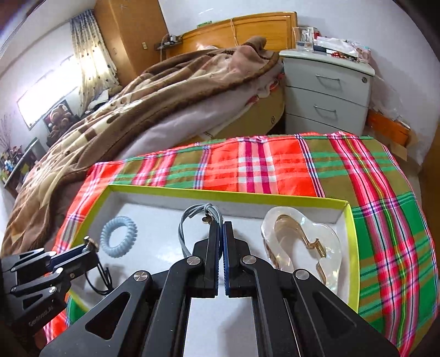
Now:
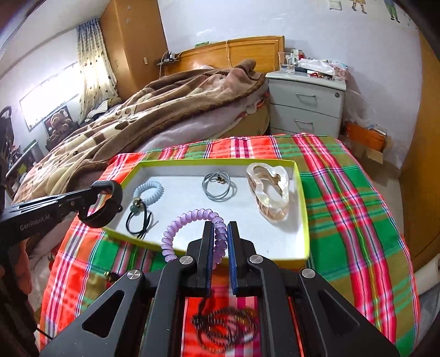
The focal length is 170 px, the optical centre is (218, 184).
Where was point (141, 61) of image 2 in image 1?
[140, 47]
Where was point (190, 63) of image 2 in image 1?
[193, 45]
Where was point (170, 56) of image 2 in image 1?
[170, 39]
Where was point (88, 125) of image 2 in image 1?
[86, 119]
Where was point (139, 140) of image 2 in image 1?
[125, 139]
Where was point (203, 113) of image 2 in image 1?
[204, 99]
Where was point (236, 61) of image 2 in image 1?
[243, 39]
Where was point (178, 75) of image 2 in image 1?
[178, 57]
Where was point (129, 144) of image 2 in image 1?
[114, 145]
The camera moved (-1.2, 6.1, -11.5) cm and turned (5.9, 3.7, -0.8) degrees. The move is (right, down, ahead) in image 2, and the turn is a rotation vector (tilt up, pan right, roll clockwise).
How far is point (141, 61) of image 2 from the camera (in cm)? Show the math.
In image 1: (140, 47)
Lens distortion: too large to triangulate
Depth by eye ≈ 139.9 cm
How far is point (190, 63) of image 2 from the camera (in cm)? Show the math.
In image 1: (193, 45)
Lens distortion: too large to triangulate
Depth by eye ≈ 138.1 cm
